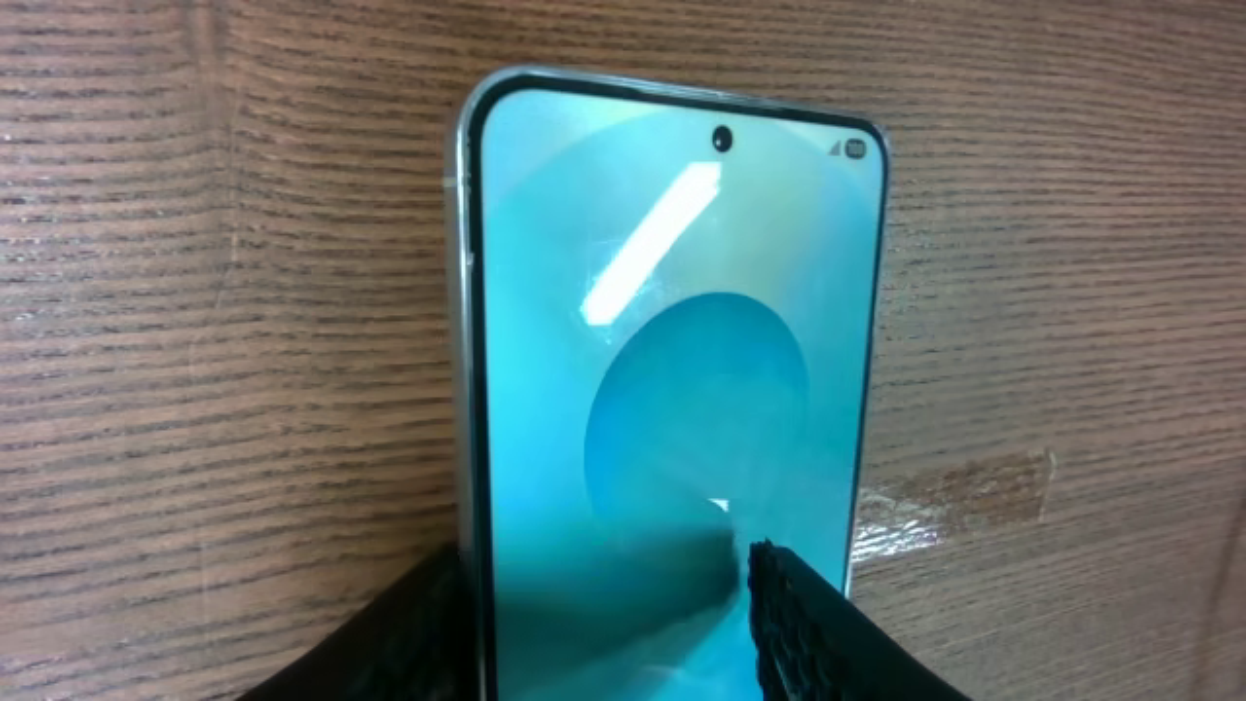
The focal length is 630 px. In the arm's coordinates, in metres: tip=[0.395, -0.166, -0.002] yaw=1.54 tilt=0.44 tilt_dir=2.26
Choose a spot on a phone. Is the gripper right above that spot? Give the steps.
Phone: pixel (668, 207)
Where the gripper would land: (618, 575)
Gap right in the picture: about 0.005 m
Gap up in the picture: about 0.054 m
Picture right, in the arm's axes = (cos(yaw), sin(yaw)) = (cos(1.54), sin(1.54)) = (0.031, 1.000)
Picture up, in the arm's axes = (-sin(yaw), cos(yaw)) = (-1.000, 0.031)
Move = gap right * picture right + gap up * picture up = 0.005 * (0.031, 1.000) + 0.054 * (-1.000, 0.031) = (-0.054, 0.007) m
New position = tip + move = (0.395, -0.166) + (-0.054, 0.007) = (0.341, -0.159) m
Length of the move = sqrt((-0.054)^2 + 0.007^2) = 0.054 m
Lined up (within 0.02 m)? 0.054 >= 0.02, so no
